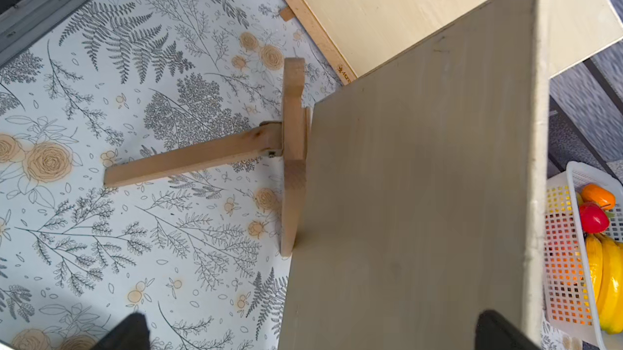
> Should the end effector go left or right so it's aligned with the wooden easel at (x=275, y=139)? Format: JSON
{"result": "left"}
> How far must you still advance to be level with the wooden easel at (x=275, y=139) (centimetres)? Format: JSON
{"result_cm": 16.4}
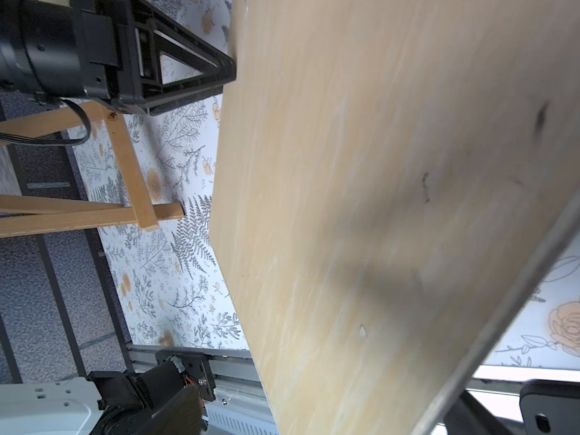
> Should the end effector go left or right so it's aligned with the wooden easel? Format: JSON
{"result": "left"}
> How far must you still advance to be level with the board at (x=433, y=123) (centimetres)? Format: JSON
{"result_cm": 2.6}
